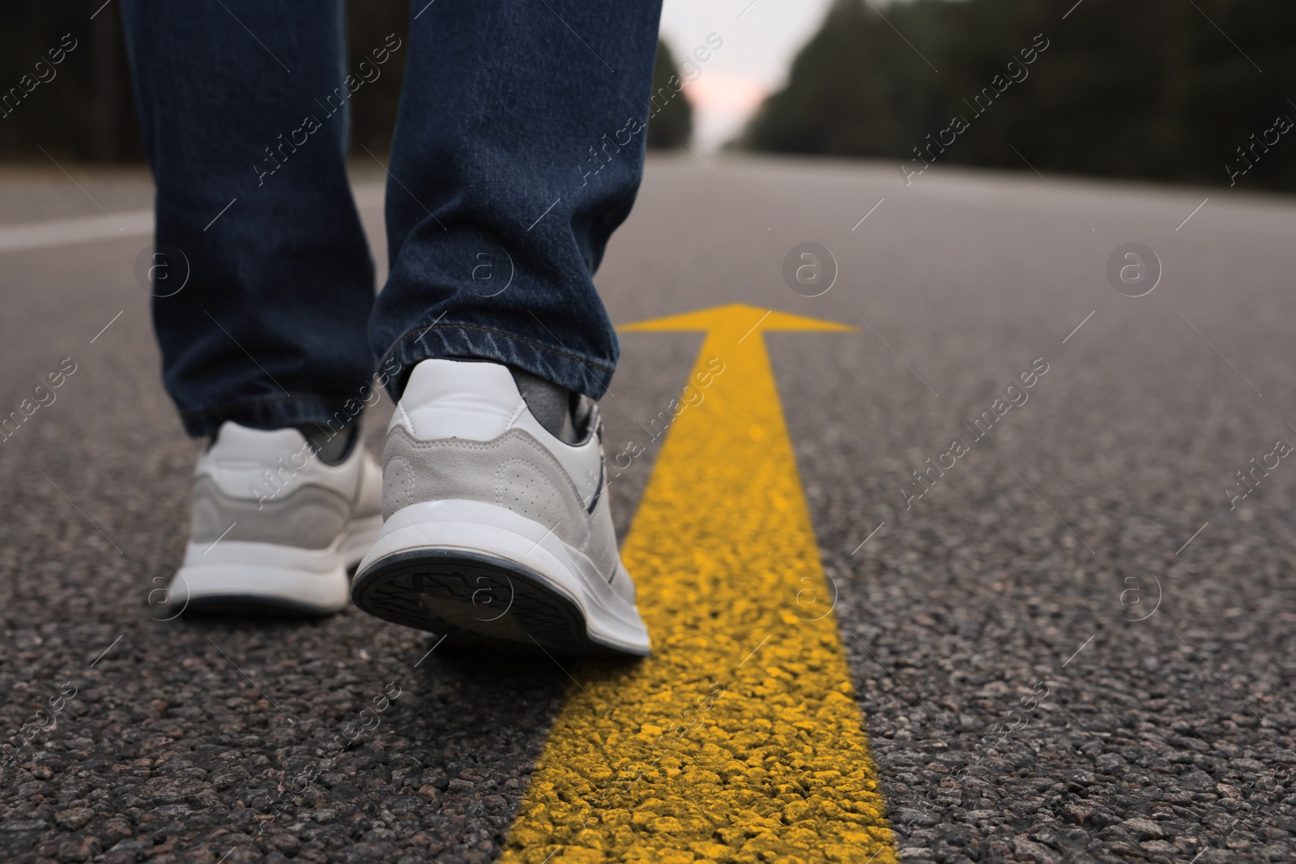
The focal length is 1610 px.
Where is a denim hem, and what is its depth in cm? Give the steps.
Position in the image: (498, 352)
Edges: (392, 345), (612, 371)
Span in pixels = √((612 - 392)² + (371 - 345)²) = 222 px
Physical span ≈ 8.9 cm
Depth = focal length · physical span / span in pixels = 1610 · 8.9 / 222 = 64.5 cm
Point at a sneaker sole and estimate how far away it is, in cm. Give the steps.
Position in the image: (494, 583)
Edges: (369, 552), (645, 627)
Span in pixels = √((645 - 369)² + (627 - 552)²) = 286 px
Physical span ≈ 11.0 cm
Depth = focal length · physical span / span in pixels = 1610 · 11.0 / 286 = 61.9 cm
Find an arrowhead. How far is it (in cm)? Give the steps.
Position in the image: (735, 321)
Edges: (621, 329), (852, 326)
Span in pixels = √((852 - 621)² + (329 - 326)²) = 231 px
Physical span ≈ 25.7 cm
Depth = focal length · physical span / span in pixels = 1610 · 25.7 / 231 = 179.1 cm
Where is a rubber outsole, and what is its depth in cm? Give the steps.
Position in the image: (476, 602)
Edges: (360, 576), (632, 653)
Span in pixels = √((632 - 360)² + (653 - 576)²) = 283 px
Physical span ≈ 11.0 cm
Depth = focal length · physical span / span in pixels = 1610 · 11.0 / 283 = 62.6 cm
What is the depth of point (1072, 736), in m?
0.65
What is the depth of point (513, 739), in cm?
63.3
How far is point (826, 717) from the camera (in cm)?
65.7
